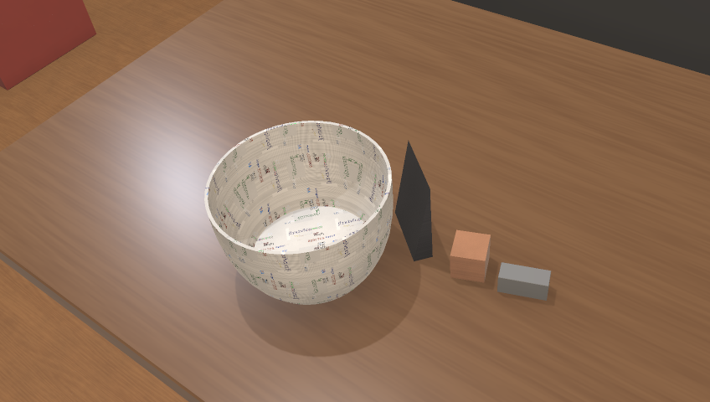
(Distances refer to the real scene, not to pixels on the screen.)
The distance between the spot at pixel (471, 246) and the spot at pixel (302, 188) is 19.3 cm.
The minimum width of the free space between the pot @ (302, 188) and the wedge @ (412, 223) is 2.2 cm.
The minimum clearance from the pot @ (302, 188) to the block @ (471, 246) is 6.0 cm.
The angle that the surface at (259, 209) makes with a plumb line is 21°.
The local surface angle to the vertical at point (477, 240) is 90°.
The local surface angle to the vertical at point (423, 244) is 0°.
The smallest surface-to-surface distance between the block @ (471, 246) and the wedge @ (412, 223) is 2.2 cm.
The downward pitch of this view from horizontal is 46°.
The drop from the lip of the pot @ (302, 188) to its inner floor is 9.8 cm.
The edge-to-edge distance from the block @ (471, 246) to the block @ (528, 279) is 1.3 cm.
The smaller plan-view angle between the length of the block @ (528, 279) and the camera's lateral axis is 17°.
